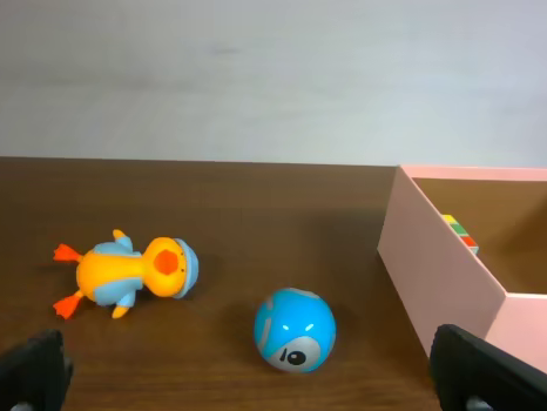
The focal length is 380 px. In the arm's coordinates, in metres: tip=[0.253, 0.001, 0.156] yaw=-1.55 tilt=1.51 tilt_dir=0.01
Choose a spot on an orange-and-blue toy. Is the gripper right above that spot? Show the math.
Orange-and-blue toy: pixel (115, 269)
Spot straight below the gripper: below the image
Gap right in the image ≈ -0.108 m
Gap up in the image ≈ 0.181 m
Image right, in the arm's axes = (cos(yaw), sin(yaw)) = (cos(-1.55), sin(-1.55)) = (0.021, -1.000)
Image up, in the arm's axes = (-sin(yaw), cos(yaw)) = (1.000, 0.021)
Move = gap right × image right + gap up × image up = -0.108 × (0.021, -1.000) + 0.181 × (1.000, 0.021) = (0.179, 0.112) m
Goal = tip + move = (0.253, 0.001) + (0.179, 0.112) = (0.432, 0.113) m
Distance to move = √(0.179² + 0.112²) = 0.211 m
Lined up (within 0.02 m)? 0.211 ≥ 0.02, so no
